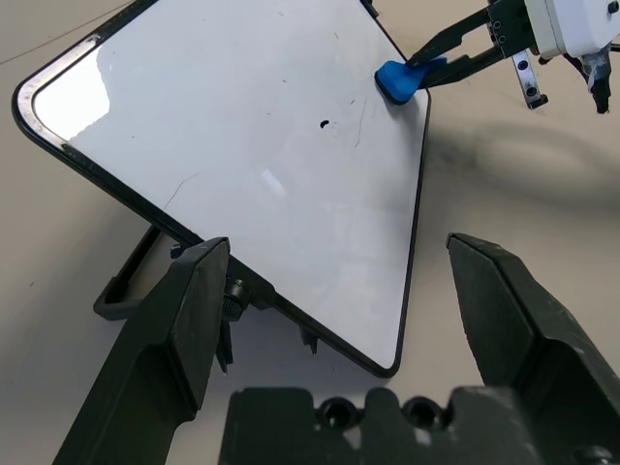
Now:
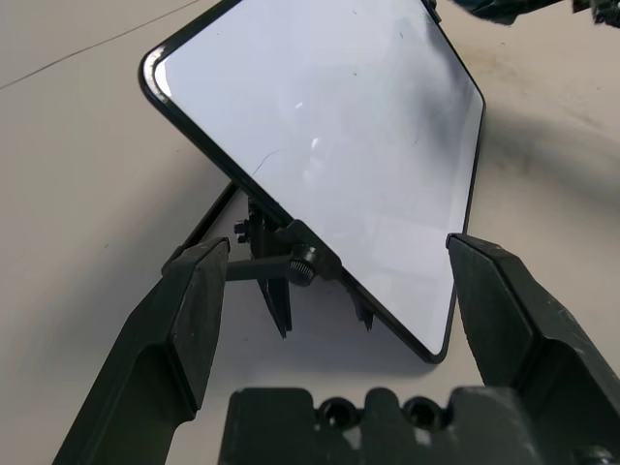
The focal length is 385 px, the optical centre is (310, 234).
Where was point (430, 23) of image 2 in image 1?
[368, 19]
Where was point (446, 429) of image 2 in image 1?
on the gripper
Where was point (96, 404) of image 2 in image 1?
on the gripper
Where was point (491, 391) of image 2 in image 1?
on the gripper
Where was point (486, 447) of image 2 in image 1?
on the gripper
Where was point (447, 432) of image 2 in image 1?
on the gripper
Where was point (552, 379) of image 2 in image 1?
on the gripper
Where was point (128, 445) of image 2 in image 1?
on the gripper
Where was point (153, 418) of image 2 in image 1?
on the gripper
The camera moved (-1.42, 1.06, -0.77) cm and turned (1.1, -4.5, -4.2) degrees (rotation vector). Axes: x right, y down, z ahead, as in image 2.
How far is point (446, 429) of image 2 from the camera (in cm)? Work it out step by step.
Match in image 1: it moves with the camera, so can't triangulate
Depth by eye ≈ 5.7 cm
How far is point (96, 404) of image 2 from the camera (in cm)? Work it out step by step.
Match in image 1: it moves with the camera, so can't triangulate
Depth by eye ≈ 6.9 cm
